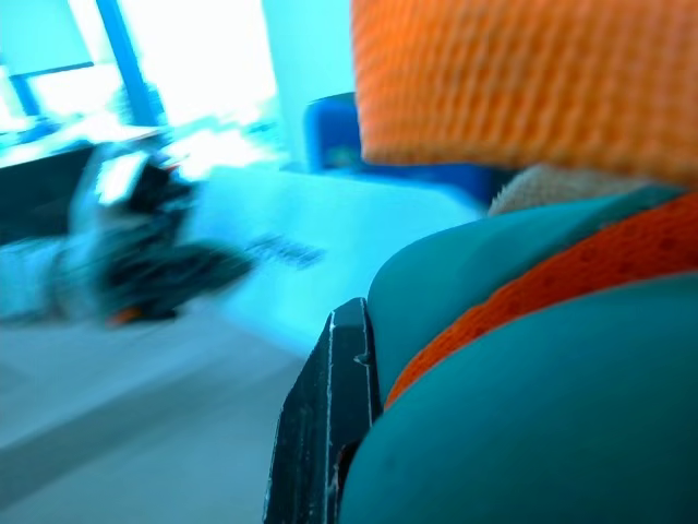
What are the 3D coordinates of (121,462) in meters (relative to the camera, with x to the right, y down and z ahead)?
(-0.159, 0.144, 0.305)

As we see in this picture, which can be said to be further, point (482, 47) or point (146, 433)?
point (146, 433)

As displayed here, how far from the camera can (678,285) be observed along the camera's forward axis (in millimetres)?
51

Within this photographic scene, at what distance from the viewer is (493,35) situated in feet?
0.24

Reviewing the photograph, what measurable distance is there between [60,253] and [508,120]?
294 mm

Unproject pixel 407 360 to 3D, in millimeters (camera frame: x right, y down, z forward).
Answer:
(9, 15, 64)

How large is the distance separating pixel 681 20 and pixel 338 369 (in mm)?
76

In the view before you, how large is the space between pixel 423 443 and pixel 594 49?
0.216ft

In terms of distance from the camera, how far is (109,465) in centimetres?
30.5

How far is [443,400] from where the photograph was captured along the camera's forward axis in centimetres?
5.4

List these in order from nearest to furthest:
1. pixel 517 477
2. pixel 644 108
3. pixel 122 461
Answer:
pixel 517 477 < pixel 644 108 < pixel 122 461

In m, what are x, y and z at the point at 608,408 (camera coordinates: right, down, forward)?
(0.027, 0.015, 0.044)

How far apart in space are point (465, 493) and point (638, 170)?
0.06m

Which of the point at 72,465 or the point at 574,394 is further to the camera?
the point at 72,465

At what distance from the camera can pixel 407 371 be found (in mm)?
61

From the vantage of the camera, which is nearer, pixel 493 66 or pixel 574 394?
pixel 574 394

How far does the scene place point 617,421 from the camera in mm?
43

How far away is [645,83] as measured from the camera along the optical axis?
6.5 centimetres

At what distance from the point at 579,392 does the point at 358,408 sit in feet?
0.10

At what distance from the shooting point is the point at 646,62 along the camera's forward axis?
0.07m

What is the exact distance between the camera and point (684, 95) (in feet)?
0.21

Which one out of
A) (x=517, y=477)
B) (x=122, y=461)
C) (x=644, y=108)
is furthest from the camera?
(x=122, y=461)
